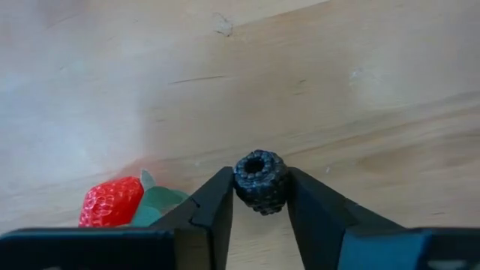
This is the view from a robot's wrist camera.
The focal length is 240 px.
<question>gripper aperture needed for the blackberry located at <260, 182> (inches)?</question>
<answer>0.8 in</answer>
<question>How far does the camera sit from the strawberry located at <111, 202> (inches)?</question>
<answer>3.8 in</answer>
